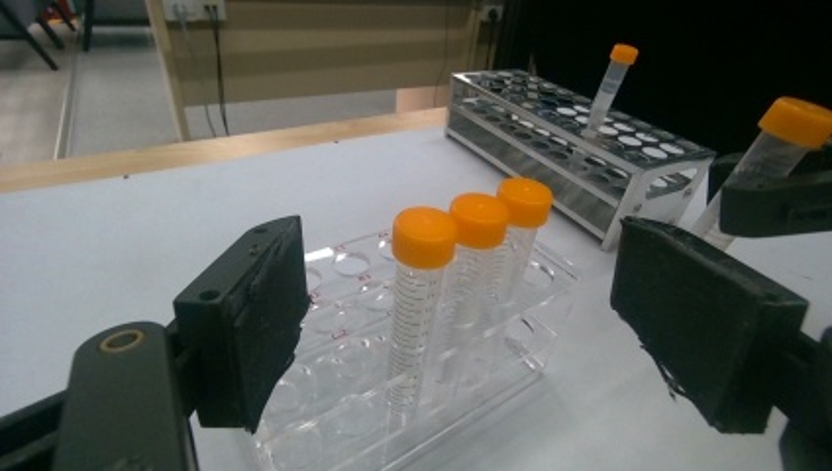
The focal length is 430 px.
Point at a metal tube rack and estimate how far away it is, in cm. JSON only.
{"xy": [577, 163], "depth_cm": 35.7}
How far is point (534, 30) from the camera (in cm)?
148.2
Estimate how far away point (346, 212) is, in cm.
35.7
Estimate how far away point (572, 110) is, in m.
0.396
